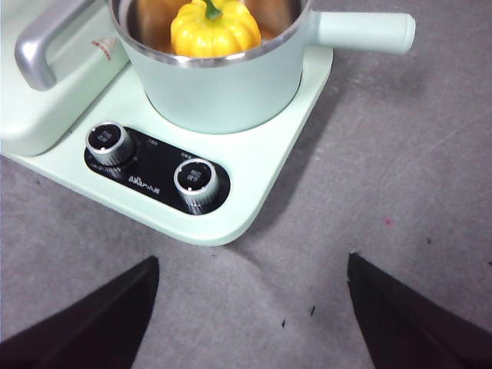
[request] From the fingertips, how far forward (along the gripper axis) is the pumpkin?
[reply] 225mm
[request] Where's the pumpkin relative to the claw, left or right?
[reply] left
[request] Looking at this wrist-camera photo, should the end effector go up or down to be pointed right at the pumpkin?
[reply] up
